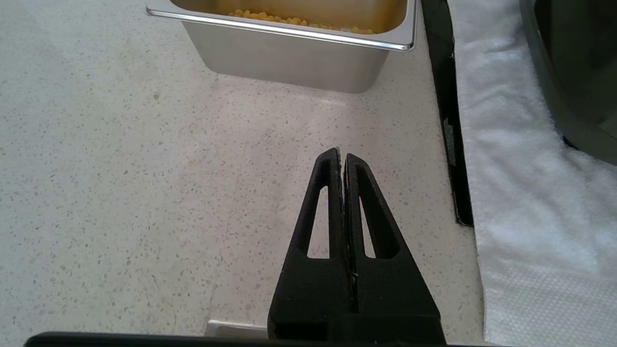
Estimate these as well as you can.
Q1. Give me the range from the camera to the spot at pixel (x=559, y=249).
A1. It's 25.5 cm away.

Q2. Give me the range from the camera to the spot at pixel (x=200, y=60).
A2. It's 35.4 cm away.

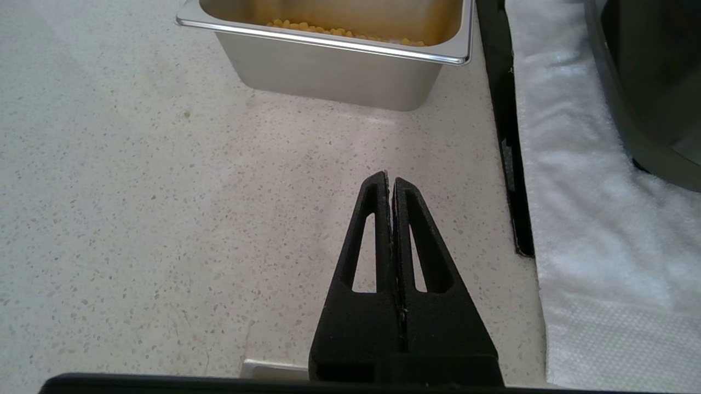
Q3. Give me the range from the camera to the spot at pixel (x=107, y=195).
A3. It's 29.5 cm away.

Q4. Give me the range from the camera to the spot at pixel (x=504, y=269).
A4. It's 26.5 cm away.

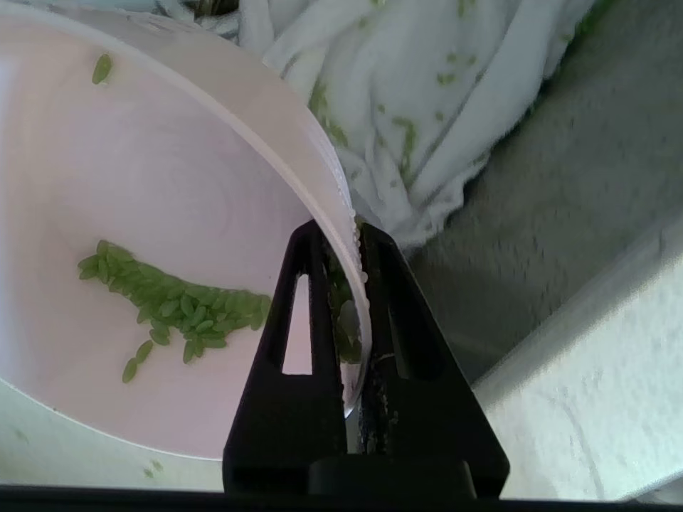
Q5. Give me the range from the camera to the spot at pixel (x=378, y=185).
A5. It's 37.3 cm away.

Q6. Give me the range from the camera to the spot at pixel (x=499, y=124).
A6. It's 34.7 cm away.

